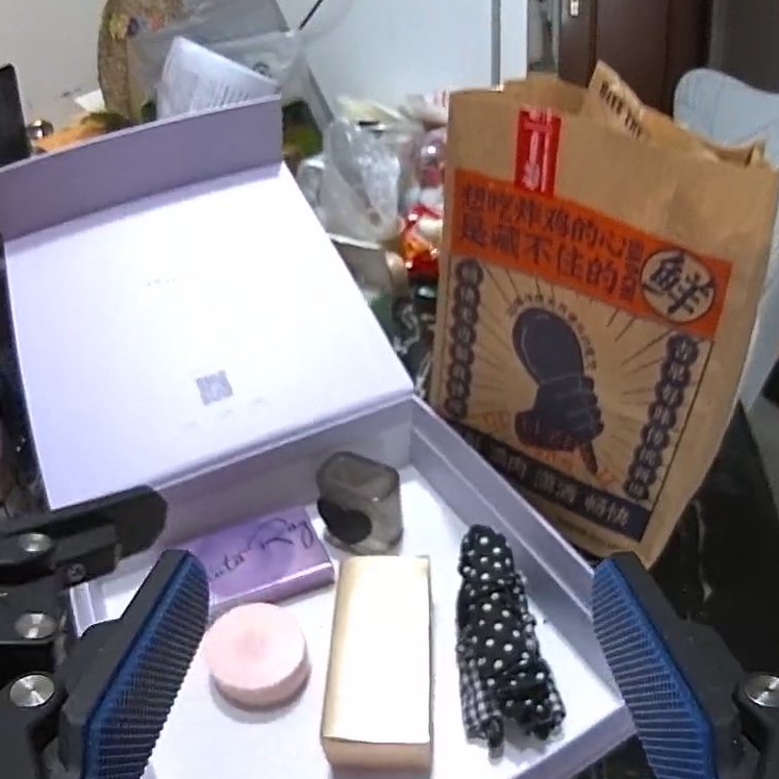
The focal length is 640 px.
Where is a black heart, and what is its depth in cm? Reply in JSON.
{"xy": [359, 498], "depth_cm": 33.7}
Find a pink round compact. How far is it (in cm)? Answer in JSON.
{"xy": [260, 654], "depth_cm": 28.0}
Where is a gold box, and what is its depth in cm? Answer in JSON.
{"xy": [380, 659], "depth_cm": 25.9}
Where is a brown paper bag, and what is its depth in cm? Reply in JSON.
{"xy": [581, 321], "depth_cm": 29.2}
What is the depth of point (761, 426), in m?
1.53
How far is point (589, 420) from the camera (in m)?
0.31
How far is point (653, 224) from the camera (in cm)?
24.1
